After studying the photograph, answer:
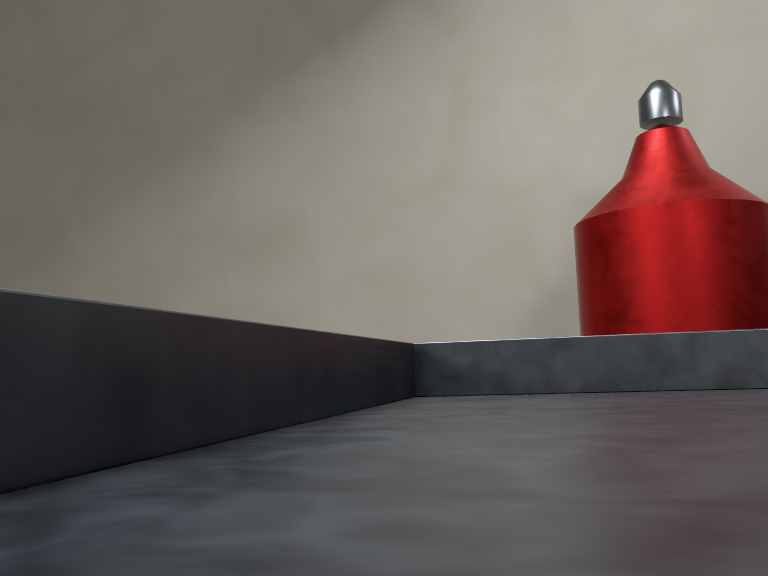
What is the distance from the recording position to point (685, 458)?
31.3 centimetres

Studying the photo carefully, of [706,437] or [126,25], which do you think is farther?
[126,25]

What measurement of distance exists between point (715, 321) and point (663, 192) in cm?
29.4

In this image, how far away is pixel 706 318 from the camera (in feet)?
4.785

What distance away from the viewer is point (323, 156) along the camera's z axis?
7.926ft

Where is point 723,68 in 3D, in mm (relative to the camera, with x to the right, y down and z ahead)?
(1013, -655, 2137)

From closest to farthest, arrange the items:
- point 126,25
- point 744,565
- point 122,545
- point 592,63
point 744,565
point 122,545
point 592,63
point 126,25

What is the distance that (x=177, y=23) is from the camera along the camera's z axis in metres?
2.605

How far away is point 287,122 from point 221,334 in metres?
2.099

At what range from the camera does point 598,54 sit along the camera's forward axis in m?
2.230

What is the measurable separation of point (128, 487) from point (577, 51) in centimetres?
224.3

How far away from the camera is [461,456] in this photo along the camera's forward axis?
0.346 metres

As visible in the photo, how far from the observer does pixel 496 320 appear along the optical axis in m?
2.222

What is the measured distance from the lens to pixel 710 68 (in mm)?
2146

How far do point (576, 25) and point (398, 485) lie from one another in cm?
226.5

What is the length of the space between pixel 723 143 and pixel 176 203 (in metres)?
1.790

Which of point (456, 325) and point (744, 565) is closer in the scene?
point (744, 565)

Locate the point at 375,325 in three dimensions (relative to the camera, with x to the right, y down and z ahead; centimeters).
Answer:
(-2.7, 12.1, 231.3)

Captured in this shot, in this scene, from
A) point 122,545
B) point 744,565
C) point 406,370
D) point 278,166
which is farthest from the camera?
point 278,166

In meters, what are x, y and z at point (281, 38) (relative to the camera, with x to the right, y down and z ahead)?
(-0.357, -0.870, 2.498)

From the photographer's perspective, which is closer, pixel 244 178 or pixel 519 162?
pixel 519 162

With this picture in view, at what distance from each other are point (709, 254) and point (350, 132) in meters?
1.295

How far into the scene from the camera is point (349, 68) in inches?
95.50
